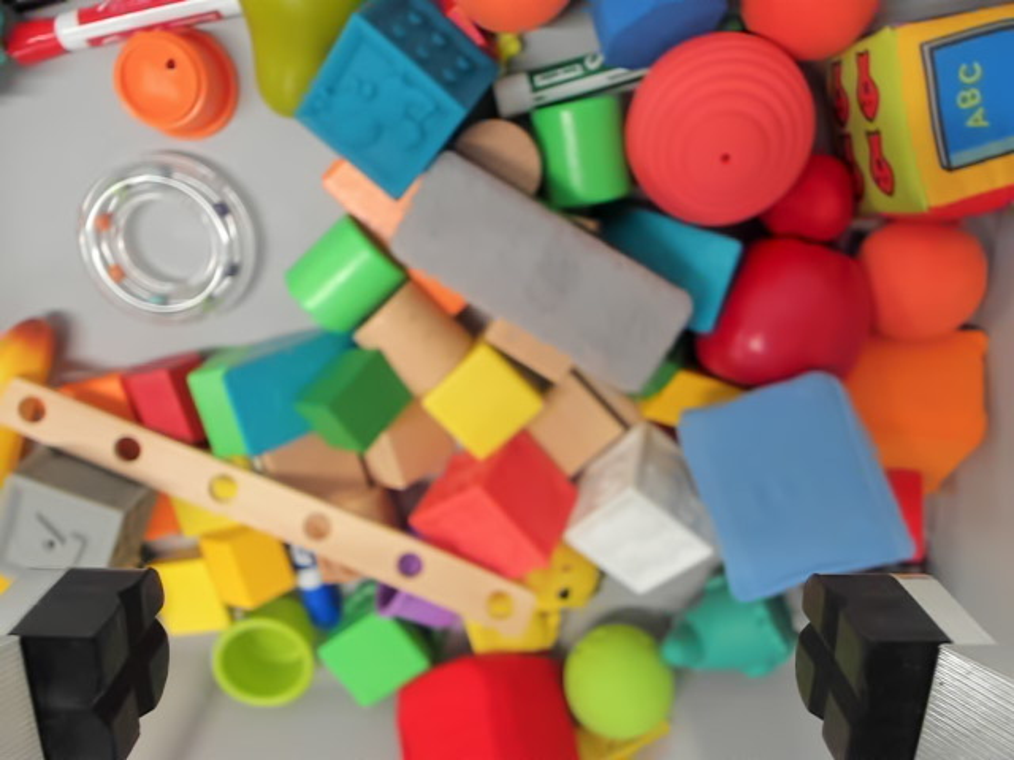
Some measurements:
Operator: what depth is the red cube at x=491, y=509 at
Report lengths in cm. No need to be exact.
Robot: 39
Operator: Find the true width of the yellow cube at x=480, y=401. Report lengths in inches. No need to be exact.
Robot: 2
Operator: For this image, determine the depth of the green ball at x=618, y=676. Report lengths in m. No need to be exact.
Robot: 0.44
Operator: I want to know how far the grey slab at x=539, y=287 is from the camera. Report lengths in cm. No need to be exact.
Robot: 35
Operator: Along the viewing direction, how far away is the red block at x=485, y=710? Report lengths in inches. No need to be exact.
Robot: 17
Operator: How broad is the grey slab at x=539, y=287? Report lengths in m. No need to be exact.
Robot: 0.05
